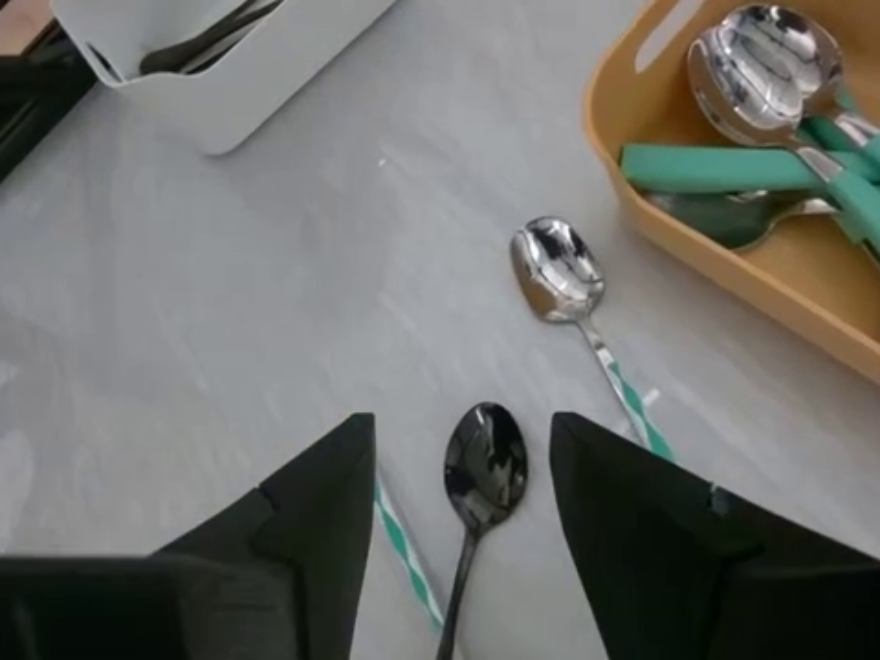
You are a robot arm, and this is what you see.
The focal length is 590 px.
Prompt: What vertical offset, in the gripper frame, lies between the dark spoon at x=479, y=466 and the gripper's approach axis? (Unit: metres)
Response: down 0.091

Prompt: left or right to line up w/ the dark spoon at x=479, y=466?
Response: right

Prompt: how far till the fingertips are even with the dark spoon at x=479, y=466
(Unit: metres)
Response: 0.128

